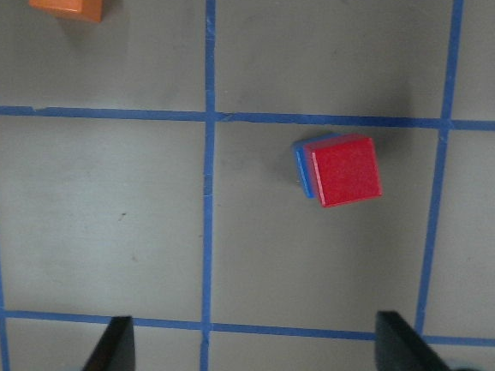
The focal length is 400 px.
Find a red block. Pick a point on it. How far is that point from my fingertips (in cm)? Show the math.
Where the fingertips would meet: at (251, 322), depth ≈ 16.0 cm
Red block: at (342, 162), depth ≈ 31.9 cm
Forward = object depth - fingertip depth = 31.9 - 16.0 = 15.9 cm
Right of the fingertips ≈ 8.4 cm
Down from the fingertips ≈ -7.1 cm
Straight-line distance = sqrt(forward^2 + right^2 + down^2) = sqrt(15.9^2 + 8.4^2 + (-7.1)^2) = 19.3 cm
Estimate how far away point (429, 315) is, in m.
0.439
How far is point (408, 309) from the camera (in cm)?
44.0
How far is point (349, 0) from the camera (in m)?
0.386
